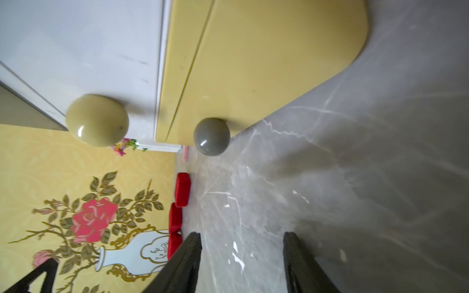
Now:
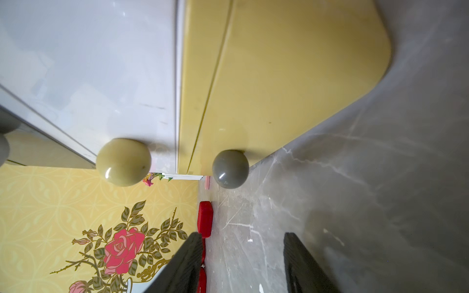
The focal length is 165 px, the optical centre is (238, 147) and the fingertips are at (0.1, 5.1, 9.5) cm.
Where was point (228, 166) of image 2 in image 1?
[210, 134]
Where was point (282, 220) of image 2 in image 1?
[258, 186]
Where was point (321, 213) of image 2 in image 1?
[292, 178]
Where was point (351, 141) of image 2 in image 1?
[324, 115]
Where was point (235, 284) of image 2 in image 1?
[211, 244]
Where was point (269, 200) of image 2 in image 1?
[247, 169]
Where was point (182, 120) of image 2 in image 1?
[165, 79]
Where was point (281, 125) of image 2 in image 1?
[264, 96]
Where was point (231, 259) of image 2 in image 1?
[208, 223]
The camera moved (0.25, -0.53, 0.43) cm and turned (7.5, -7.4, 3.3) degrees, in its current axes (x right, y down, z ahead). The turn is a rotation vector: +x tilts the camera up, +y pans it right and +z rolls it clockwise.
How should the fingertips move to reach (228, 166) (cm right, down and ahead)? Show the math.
Same point in image 1: (210, 134)
Lens distortion: small
Corrected for the turn = (210, 134) rotated by (-7.5, 7.4, -3.3) degrees = (232, 157)
Disparity in y = 157 - 166 = -9 px, too small to triangulate
Depth ≈ 11.9 cm
Right of the camera = (x - centre x) * depth / focal length = (228 - 238) * 11.9 / 165 = -0.7 cm
Down from the camera = (y - centre y) * depth / focal length = (166 - 147) * 11.9 / 165 = 1.4 cm
Offset = (right, down, depth) - fingertips = (-0.7, 1.4, 11.9) - (0.1, 5.1, 9.5) = (-0.8, -3.7, 2.4) cm
Between the fingers? no
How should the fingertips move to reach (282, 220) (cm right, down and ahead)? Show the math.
Same point in image 1: (258, 186)
Lens distortion: small, but non-square pixels can throw off triangulation
Depth ≈ 12.0 cm
Right of the camera ≈ 3.2 cm
Down from the camera ≈ 5.0 cm
Offset = (right, down, depth) - fingertips = (3.2, 5.0, 12.0) - (0.1, 5.1, 9.5) = (3.1, -0.1, 2.5) cm
Between the fingers? no
